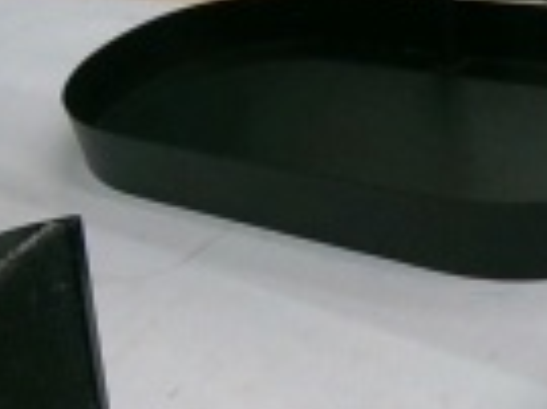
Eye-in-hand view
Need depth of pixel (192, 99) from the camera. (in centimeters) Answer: 45cm
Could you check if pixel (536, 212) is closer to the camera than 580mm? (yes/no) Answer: Yes
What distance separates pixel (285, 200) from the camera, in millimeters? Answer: 314mm
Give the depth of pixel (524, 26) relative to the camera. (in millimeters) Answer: 388mm
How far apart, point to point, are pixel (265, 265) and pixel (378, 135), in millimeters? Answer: 91mm
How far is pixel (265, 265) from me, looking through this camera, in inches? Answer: 12in
